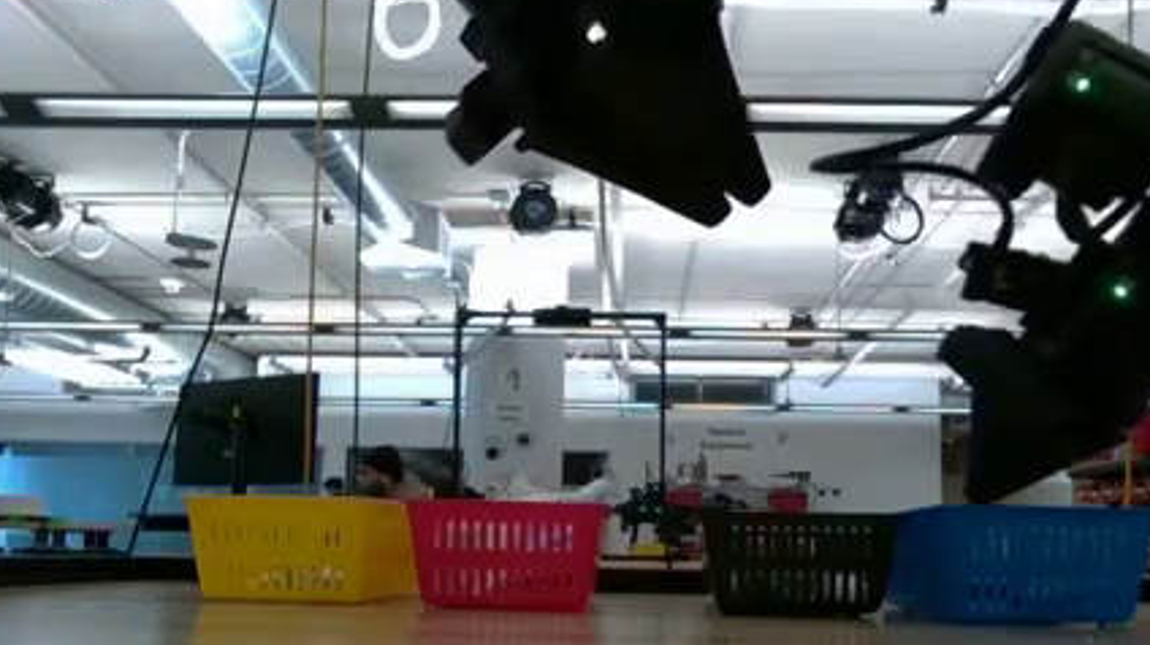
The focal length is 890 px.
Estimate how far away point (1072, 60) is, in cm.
38.3
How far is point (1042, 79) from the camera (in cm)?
38.4
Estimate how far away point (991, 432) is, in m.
0.47
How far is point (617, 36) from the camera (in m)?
0.25
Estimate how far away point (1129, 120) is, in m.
0.38
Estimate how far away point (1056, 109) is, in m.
0.39
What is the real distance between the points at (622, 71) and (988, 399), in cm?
23.0
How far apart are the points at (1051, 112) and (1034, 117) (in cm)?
0.7
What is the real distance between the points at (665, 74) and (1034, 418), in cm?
22.7
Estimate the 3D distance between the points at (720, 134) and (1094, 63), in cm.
21.2
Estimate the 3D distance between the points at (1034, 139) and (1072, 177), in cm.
2.5
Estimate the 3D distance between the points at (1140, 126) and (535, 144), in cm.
26.1
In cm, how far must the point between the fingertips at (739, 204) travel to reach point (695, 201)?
1.7
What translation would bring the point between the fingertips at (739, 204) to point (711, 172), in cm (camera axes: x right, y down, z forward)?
-1.2, -0.4, -2.2
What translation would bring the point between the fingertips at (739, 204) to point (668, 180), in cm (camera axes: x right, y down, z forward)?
-2.5, -1.0, 0.5
